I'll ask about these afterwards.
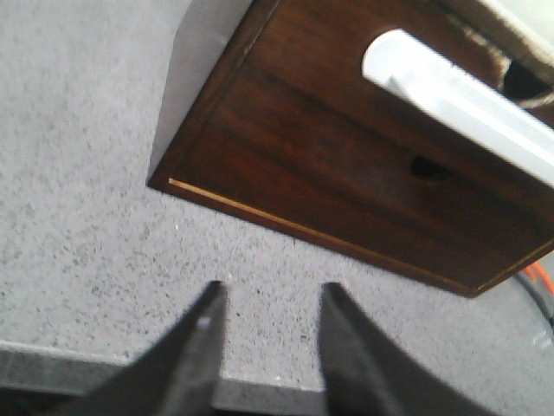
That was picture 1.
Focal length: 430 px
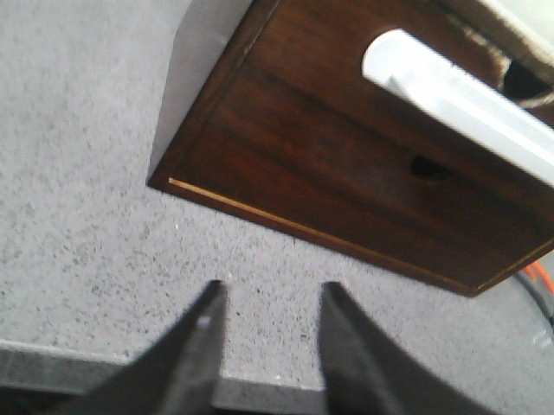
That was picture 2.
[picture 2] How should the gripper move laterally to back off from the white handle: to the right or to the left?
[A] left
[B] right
[A]

